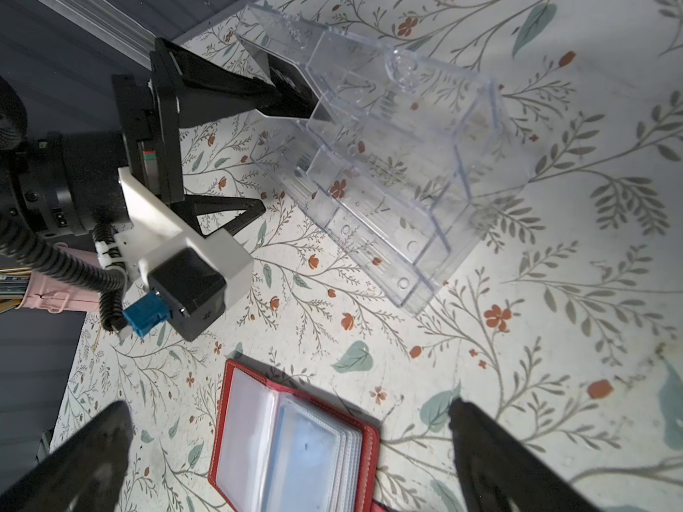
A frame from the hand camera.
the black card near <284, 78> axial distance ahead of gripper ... 17.6 cm
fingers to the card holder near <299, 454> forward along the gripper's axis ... 8.2 cm
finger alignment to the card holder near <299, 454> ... right 0.1 cm, down 14.8 cm
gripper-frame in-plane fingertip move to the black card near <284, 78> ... left 1.0 cm, up 8.0 cm
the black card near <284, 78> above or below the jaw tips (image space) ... above
